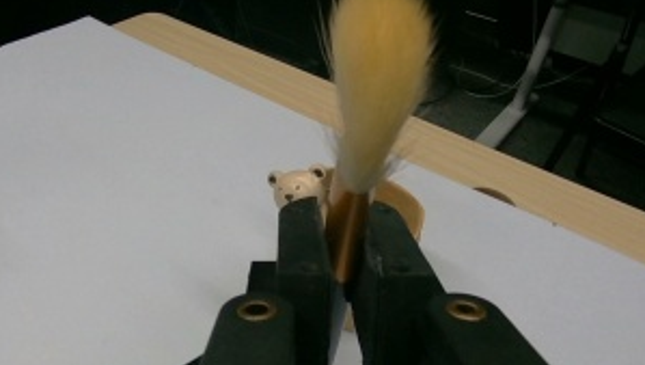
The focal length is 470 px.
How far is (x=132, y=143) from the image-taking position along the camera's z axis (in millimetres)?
423

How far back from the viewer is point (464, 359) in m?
0.058

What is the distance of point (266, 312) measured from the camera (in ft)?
0.227

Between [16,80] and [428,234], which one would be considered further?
[16,80]

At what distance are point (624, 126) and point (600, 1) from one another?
0.663m

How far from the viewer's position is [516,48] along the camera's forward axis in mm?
1978

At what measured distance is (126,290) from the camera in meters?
0.305

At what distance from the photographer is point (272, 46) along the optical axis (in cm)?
179.9

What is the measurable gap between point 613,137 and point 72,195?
3.254ft

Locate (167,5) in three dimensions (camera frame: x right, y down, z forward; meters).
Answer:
(-0.473, -0.535, 1.424)

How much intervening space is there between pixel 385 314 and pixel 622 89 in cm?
114.3

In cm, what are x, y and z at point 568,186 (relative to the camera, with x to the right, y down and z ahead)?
(23.0, 0.5, 45.3)

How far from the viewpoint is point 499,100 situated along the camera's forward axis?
5.894 feet

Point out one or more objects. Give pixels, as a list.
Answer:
- brush [374,70]

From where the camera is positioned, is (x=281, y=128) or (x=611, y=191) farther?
(x=611, y=191)

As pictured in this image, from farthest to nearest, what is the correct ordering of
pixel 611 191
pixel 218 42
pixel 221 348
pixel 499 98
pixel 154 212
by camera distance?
pixel 499 98 > pixel 611 191 > pixel 218 42 > pixel 154 212 > pixel 221 348

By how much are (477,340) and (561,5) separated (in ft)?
5.314

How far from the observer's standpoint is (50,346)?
0.887ft
